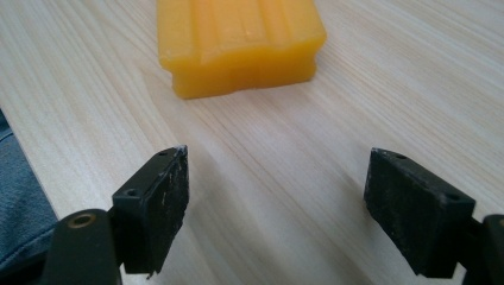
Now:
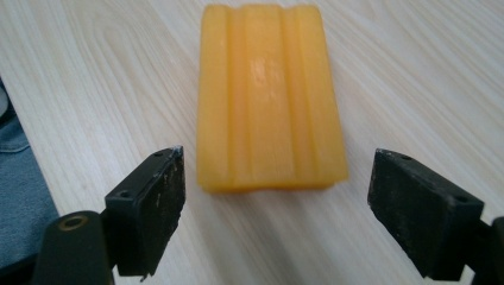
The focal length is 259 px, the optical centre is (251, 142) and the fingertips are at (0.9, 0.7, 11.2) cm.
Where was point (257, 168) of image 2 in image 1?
[225, 39]
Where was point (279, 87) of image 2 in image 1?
out of view
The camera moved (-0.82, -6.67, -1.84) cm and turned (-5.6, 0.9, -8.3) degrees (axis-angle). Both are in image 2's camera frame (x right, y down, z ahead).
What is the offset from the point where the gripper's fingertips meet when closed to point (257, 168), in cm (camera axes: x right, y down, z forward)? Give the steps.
Match in image 1: (225, 39)
Lens distortion: small
Without the rotation = (225, 39) rotated by (5.6, -0.9, 8.3) degrees = (237, 5)
Disparity in y = 5 - 168 = -163 px
Pixels from centre = 5 - 142 = -137 px
Depth = (focal length × move down - pixels from centre × move ahead) / disparity = (259 × (-6.67) - (-137) × (-1.84)) / (-163) = (-1727.53 - 252.08) / (-163) = -1979.61 / (-163) = 12.1 cm
Right of the camera = (x - centre x) × depth / focal length = (257 - 251) × 12.1 / 259 = 0.3 cm
Down from the camera = (y - centre y) × depth / focal length = (168 - 142) × 12.1 / 259 = 1.2 cm
Offset = (right, down, depth) - fingertips = (0.3, 1.2, 12.1) - (0.9, 0.7, 11.2) = (-0.6, 0.5, 0.9) cm
Between the fingers? maybe
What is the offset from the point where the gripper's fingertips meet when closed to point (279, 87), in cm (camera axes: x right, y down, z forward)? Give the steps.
Match in image 1: out of view, so can't triangulate
Estimated depth ≈ 13.6 cm
Right of the camera = (x - centre x) × depth / focal length = (279 - 251) × 13.6 / 259 = 1.5 cm
Down from the camera = (y - centre y) × depth / focal length = (87 - 142) × 13.6 / 259 = -2.9 cm
Offset = (right, down, depth) - fingertips = (1.5, -2.9, 13.6) - (0.9, 0.7, 11.2) = (0.6, -3.6, 2.4) cm
Between the fingers? no
